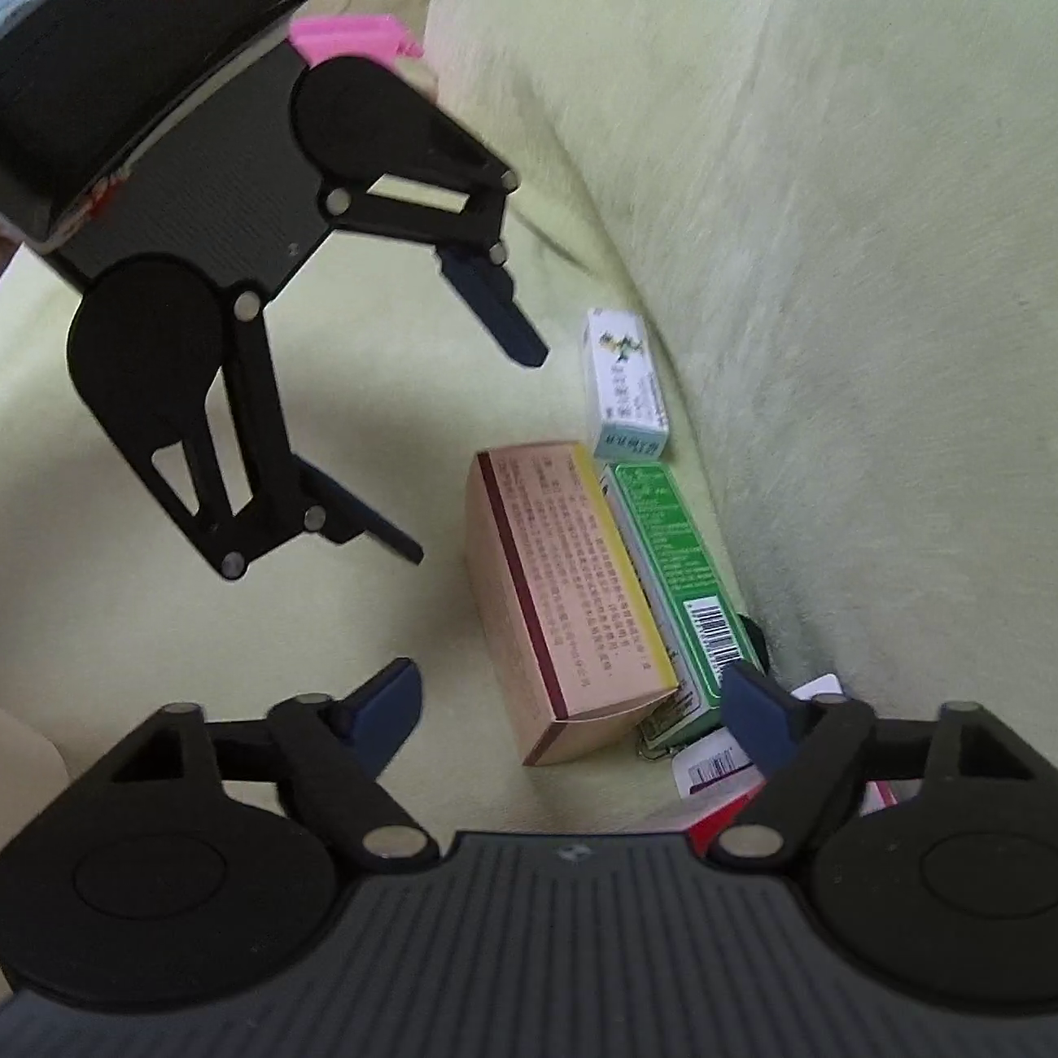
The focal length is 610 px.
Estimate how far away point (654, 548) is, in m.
0.24
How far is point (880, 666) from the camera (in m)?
0.19
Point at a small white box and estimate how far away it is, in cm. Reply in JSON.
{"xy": [625, 386], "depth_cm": 35.2}
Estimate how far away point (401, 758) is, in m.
0.23
